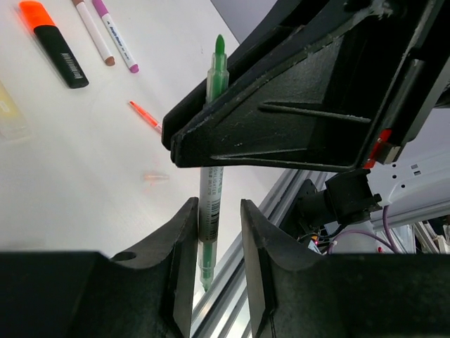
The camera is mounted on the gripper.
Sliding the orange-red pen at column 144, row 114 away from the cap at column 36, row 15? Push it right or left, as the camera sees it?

right

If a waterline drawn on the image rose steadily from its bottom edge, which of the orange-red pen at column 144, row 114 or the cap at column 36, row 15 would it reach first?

the orange-red pen

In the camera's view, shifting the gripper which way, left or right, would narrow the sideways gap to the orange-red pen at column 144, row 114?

left

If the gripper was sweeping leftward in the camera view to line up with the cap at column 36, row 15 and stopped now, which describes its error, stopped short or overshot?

stopped short

